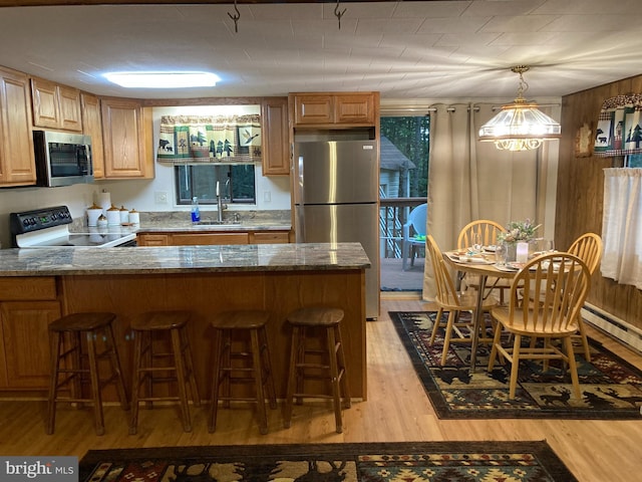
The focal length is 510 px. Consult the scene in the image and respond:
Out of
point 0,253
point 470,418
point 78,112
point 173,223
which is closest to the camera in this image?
point 470,418

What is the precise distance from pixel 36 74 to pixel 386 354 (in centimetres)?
329

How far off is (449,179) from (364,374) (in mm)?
2785

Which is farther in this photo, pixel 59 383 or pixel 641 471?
pixel 59 383

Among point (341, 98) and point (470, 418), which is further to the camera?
point (341, 98)

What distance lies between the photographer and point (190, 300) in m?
3.04

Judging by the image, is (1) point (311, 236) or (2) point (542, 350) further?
(1) point (311, 236)

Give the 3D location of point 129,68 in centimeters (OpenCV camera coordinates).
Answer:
(-128, -115, 344)

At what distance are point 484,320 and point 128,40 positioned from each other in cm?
321

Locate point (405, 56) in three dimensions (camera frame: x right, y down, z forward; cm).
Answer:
(53, -114, 319)

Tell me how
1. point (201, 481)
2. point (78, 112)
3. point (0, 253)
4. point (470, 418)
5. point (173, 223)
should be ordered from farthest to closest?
1. point (173, 223)
2. point (78, 112)
3. point (0, 253)
4. point (470, 418)
5. point (201, 481)

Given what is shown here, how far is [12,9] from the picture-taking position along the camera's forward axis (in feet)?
7.04

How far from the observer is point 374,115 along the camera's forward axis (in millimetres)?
4719

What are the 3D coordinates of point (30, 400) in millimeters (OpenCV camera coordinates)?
(-1789, 979, 3166)

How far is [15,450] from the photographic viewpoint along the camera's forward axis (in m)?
2.63

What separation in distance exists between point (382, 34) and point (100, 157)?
3.22 metres

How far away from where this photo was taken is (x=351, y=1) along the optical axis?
2.08 metres

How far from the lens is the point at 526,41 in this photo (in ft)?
9.20

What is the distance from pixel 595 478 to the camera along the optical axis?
7.80 feet

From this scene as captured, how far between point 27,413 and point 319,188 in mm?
2809

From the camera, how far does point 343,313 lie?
9.69ft

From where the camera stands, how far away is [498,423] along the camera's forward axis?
2891 millimetres

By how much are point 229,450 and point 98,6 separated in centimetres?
215
